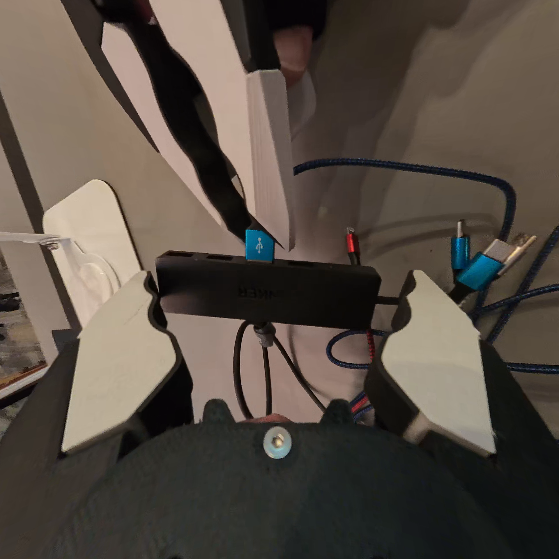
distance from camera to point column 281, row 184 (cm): 9
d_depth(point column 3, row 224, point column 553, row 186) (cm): 26
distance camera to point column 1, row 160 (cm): 33
